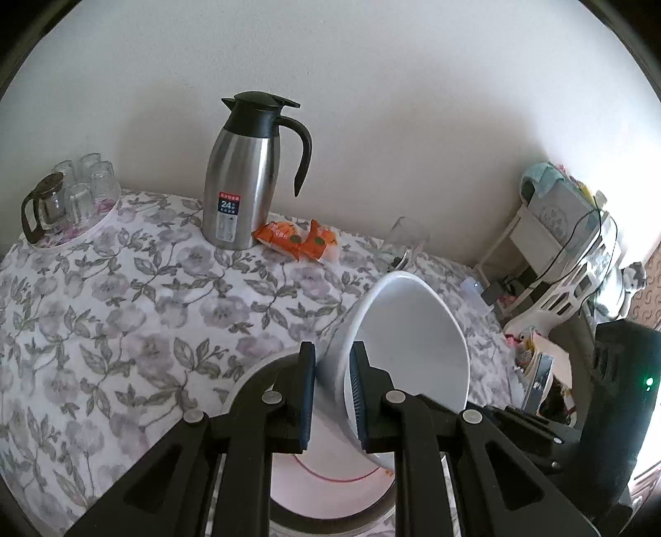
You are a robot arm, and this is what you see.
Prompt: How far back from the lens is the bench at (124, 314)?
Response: 11.1 inches

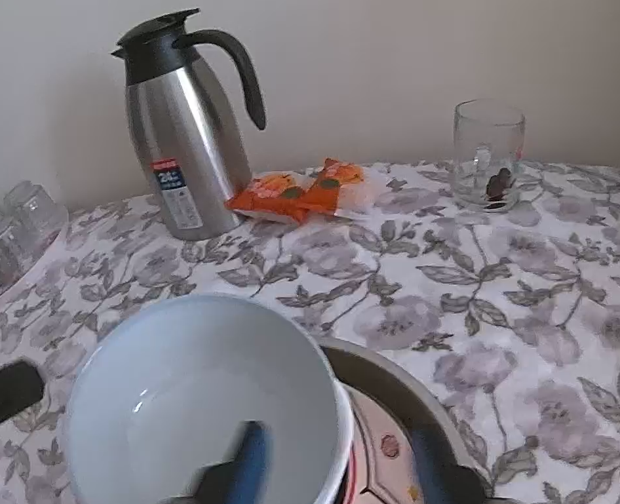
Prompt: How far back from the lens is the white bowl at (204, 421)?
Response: 6.2 inches

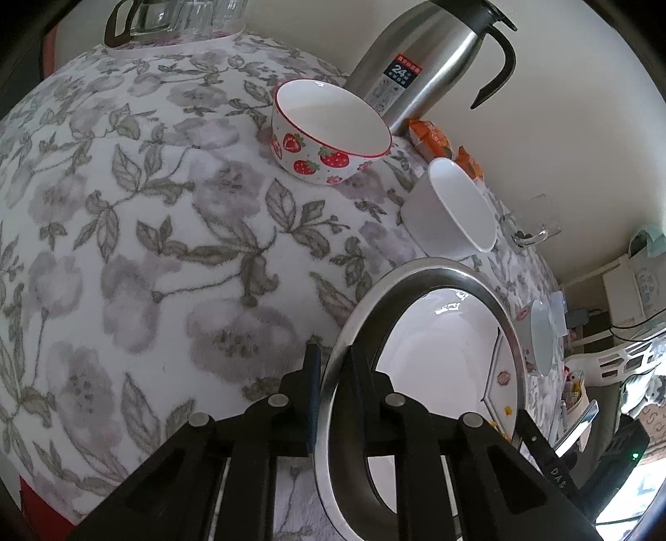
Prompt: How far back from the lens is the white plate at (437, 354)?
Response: 7.3 inches

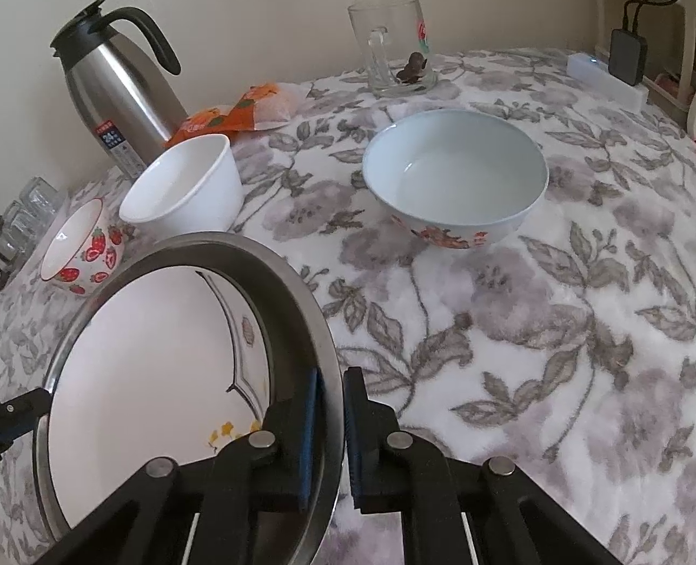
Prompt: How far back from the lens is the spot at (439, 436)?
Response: 6.0 inches

